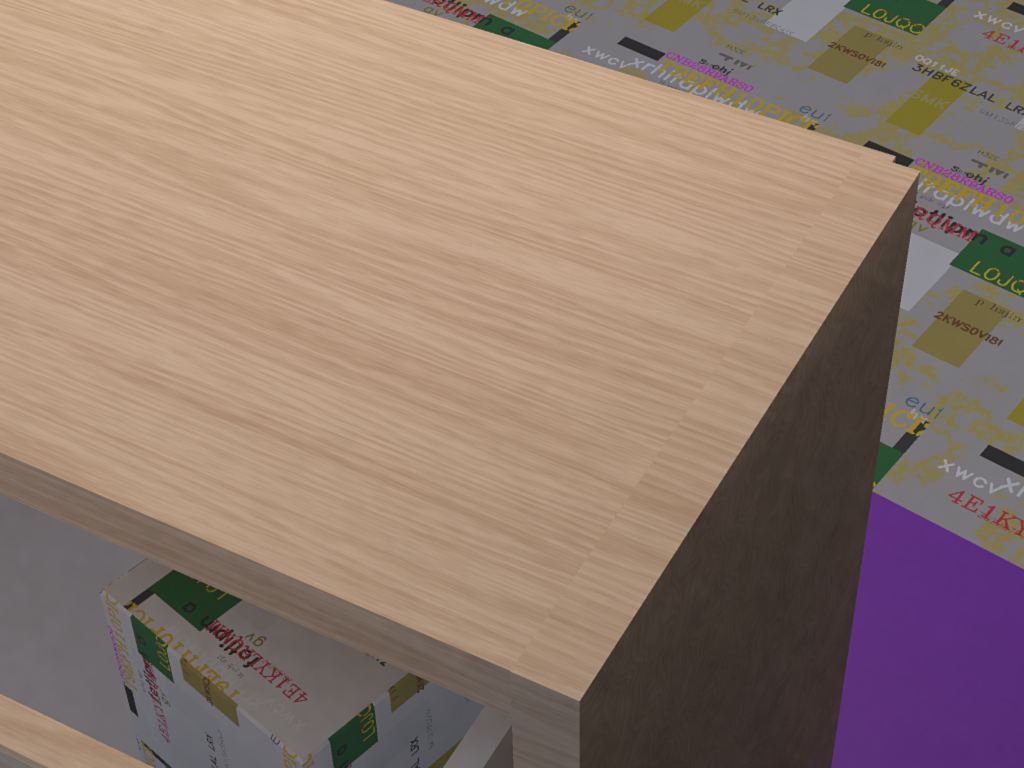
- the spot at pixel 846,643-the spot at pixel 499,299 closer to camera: The spot at pixel 499,299
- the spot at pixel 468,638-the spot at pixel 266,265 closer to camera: The spot at pixel 468,638
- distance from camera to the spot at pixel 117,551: 66.7 cm
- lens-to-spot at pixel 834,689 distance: 68.7 cm
